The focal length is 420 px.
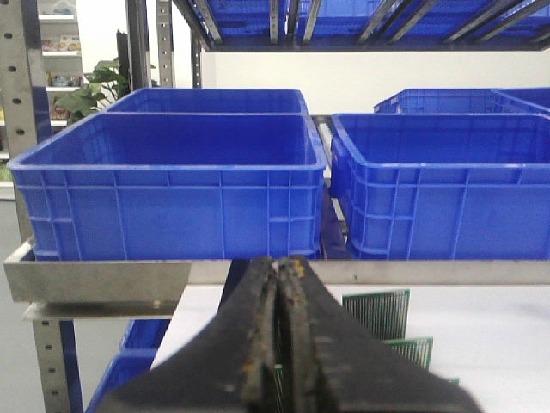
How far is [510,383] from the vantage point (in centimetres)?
41.2

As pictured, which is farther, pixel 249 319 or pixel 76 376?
pixel 76 376

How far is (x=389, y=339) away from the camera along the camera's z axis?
16.41 inches

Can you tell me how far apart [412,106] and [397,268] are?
141.7cm

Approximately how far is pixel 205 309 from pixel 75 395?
47.7cm

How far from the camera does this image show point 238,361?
0.067 m

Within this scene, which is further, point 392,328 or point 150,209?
point 150,209

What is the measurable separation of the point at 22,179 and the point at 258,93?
68.7 cm

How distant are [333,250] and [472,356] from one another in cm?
23.3

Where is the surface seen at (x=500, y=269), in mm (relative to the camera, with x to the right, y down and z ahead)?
(322, 118, 609)

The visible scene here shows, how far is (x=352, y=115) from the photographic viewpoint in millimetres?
844

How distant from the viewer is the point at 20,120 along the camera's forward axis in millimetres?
688

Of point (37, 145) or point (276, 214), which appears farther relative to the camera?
point (37, 145)

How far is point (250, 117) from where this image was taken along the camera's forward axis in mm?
842

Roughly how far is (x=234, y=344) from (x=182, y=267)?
0.546 m

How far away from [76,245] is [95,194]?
0.088 meters

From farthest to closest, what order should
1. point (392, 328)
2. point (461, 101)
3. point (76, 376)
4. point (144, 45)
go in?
point (461, 101) > point (144, 45) > point (76, 376) > point (392, 328)

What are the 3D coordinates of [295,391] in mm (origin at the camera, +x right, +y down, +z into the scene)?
(4, 43, 88)

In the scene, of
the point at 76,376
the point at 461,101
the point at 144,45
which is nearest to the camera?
the point at 76,376

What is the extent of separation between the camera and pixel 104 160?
2.764ft

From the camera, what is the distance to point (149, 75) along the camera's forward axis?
4.362ft

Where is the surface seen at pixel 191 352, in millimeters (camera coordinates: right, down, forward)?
(-14, 28, 72)

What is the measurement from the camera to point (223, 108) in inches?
44.56
